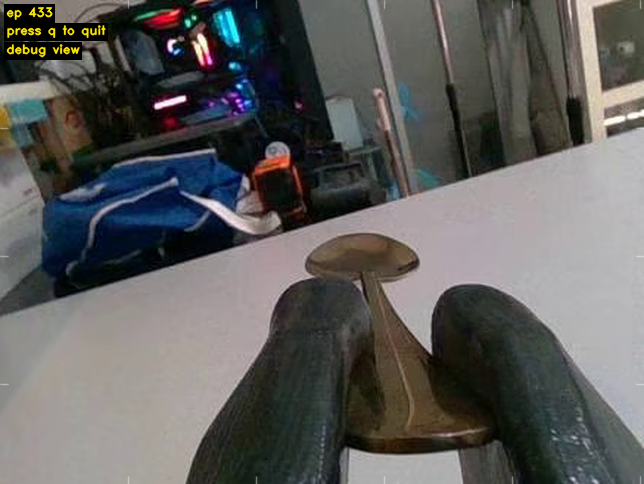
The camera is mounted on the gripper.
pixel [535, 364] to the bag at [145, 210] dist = 0.840 m
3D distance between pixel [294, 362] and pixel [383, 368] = 0.024 m
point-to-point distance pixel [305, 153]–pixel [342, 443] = 1.104 m
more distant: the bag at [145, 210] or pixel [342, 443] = the bag at [145, 210]
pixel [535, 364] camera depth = 0.072 m
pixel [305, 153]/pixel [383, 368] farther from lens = pixel [305, 153]
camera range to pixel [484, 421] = 0.071 m
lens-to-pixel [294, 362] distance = 0.073 m
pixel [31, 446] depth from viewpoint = 0.463 m
